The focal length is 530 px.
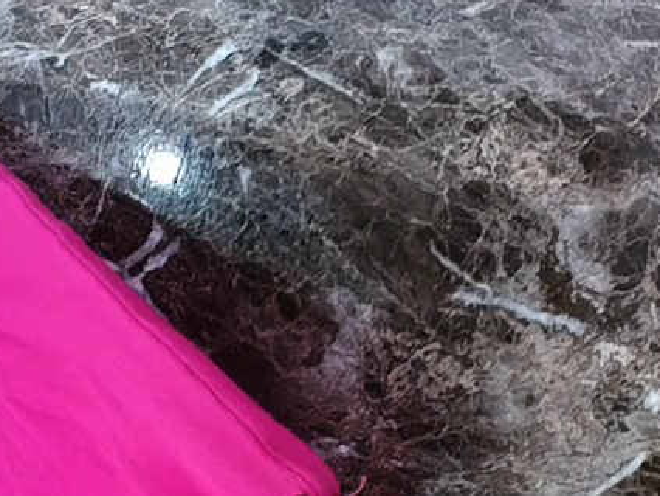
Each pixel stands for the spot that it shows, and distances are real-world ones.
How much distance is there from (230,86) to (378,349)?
109mm

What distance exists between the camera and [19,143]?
8.15 inches

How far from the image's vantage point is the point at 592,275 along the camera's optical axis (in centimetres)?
16.4

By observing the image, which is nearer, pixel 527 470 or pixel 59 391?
pixel 527 470

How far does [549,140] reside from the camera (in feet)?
0.547

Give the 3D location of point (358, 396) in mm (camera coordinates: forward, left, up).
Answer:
(179, -10, -51)

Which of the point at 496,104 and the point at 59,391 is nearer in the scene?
the point at 496,104

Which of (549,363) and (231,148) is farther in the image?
(231,148)

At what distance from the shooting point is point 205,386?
6.93 inches

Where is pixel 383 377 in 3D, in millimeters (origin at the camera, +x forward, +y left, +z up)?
(177, -18, -44)

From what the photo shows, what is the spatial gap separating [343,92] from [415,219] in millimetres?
51

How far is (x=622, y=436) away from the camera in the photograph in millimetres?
161

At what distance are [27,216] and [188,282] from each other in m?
0.079

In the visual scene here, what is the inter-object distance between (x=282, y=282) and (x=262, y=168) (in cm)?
4.1

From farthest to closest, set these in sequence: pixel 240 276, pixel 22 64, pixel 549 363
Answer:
pixel 22 64
pixel 240 276
pixel 549 363

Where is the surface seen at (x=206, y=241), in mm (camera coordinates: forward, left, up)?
(189, 45, 3)

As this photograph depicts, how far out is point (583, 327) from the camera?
6.47 inches

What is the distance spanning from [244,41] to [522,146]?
0.108 metres

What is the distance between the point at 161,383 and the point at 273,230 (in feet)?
0.225

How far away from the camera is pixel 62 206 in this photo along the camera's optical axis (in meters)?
0.202

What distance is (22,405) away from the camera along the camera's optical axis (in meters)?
0.205

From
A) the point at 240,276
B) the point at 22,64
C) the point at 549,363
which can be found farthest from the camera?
the point at 22,64

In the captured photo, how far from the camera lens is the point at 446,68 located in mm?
173
